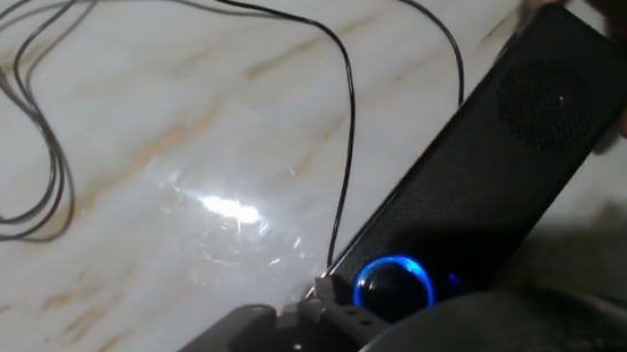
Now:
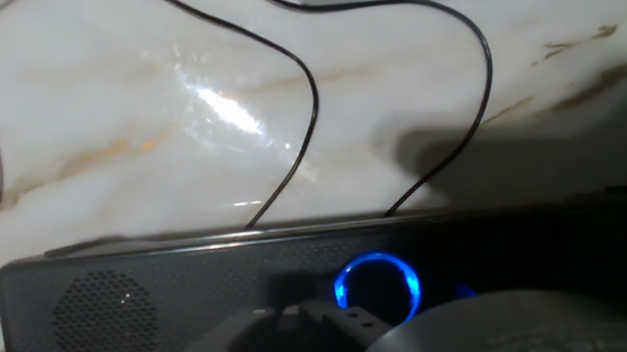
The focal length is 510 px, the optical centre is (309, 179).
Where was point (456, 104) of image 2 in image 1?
[459, 28]
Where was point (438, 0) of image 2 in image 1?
out of view
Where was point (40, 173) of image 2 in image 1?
[108, 174]
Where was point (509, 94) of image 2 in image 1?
[501, 9]
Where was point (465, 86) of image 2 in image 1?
[462, 12]
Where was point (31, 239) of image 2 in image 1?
[109, 237]
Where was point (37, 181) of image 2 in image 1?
[107, 182]
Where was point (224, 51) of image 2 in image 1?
[250, 31]
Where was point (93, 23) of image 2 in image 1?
[133, 35]
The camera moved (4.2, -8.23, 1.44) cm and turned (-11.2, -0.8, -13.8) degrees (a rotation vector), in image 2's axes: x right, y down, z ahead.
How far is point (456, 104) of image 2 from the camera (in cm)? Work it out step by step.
Same point in image 1: (459, 28)
Lens distortion: small
With the camera's turn undone = (459, 28) rotated by (11.2, 0.8, 13.8) degrees = (525, -43)
Parallax in y = -43 - 104 = -147 px
Pixels from centre = -43 - 179 = -222 px
Depth = (focal length * move down - pixels from centre * move ahead) / parallax = (510 * (-8.23) - (-222) * 1.44) / (-147) = (-4197.3 - (-319.68)) / (-147) = -3877.62 / (-147) = 26.4 cm
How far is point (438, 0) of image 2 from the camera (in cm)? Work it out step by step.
Same point in image 1: out of view, so can't triangulate
Depth by eye: about 26.0 cm
